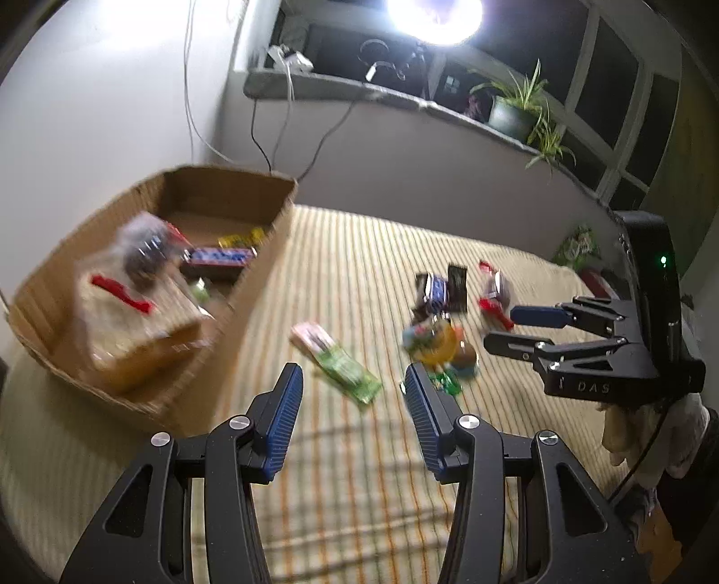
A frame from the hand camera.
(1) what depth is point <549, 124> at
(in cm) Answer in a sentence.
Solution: The photo places point <549, 124> at a depth of 51.8 cm.
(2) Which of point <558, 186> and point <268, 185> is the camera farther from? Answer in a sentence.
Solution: Measured from the camera, the farther of point <558, 186> and point <268, 185> is point <558, 186>.
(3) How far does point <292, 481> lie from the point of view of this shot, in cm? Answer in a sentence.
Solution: Measured from the camera, point <292, 481> is 12.5 cm away.
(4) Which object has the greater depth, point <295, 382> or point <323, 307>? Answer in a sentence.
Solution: Of point <295, 382> and point <323, 307>, the one farther from the camera is point <323, 307>.
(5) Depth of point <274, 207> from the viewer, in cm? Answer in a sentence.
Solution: In camera coordinates, point <274, 207> has a depth of 28.4 cm.
